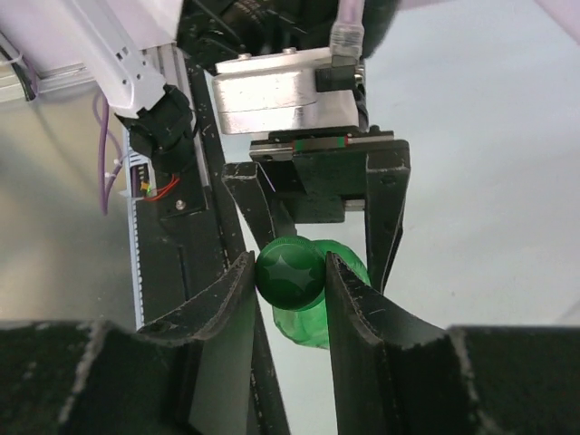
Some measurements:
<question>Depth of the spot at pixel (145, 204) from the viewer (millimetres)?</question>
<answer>Around 546mm.</answer>
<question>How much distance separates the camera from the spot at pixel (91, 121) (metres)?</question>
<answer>Around 0.64m.</answer>
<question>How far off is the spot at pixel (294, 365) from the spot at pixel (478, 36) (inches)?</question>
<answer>Around 28in.</answer>
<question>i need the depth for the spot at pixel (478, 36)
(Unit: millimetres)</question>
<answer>Around 704mm.</answer>
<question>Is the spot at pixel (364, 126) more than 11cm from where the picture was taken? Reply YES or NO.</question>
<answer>YES.</answer>
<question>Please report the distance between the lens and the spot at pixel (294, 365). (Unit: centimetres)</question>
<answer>Around 43cm.</answer>
